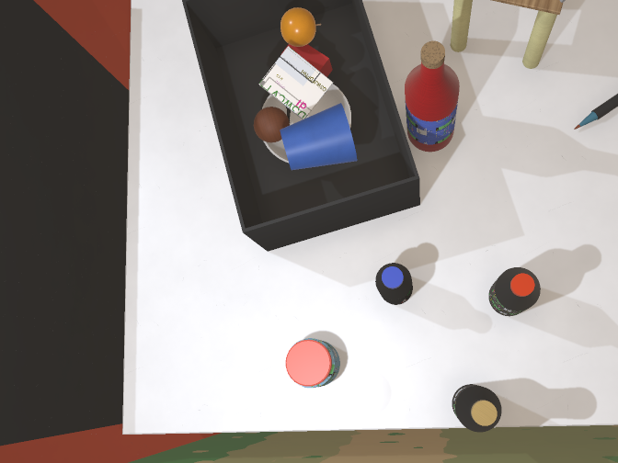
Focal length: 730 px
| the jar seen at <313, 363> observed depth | 105 cm |
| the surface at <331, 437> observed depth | 157 cm |
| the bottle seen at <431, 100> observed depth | 99 cm |
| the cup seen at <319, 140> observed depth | 107 cm |
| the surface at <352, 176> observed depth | 120 cm |
